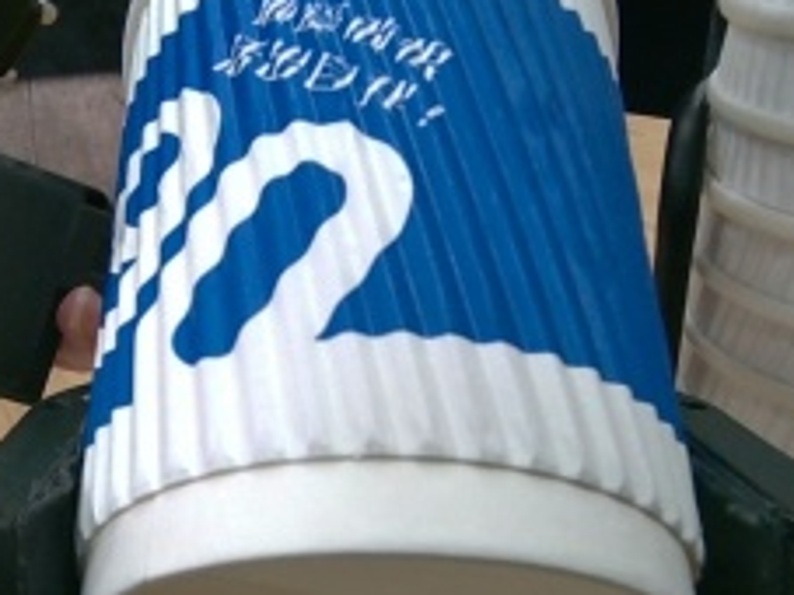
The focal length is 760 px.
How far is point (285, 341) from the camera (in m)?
0.061
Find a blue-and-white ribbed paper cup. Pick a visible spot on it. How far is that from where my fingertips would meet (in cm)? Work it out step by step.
Where the fingertips would meet: at (359, 431), depth ≈ 11.2 cm
Blue-and-white ribbed paper cup: at (383, 320), depth ≈ 6.1 cm
Ahead = object depth - fingertip depth = 6.1 - 11.2 = -5.1 cm
Right of the fingertips ≈ -0.2 cm
Down from the fingertips ≈ -1.2 cm
Total distance = sqrt(ahead^2 + right^2 + down^2) = sqrt((-5.1)^2 + (-0.2)^2 + (-1.2)^2) = 5.2 cm
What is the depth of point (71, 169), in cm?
120.2
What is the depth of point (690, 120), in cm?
13.7
